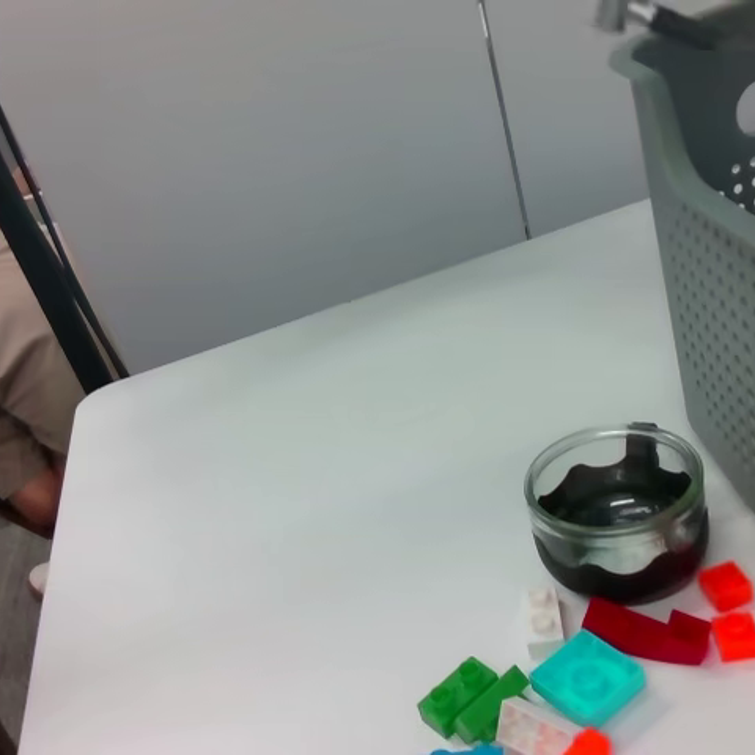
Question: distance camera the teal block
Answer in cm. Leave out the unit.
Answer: 36.7

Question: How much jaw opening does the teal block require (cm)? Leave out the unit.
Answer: 3.3

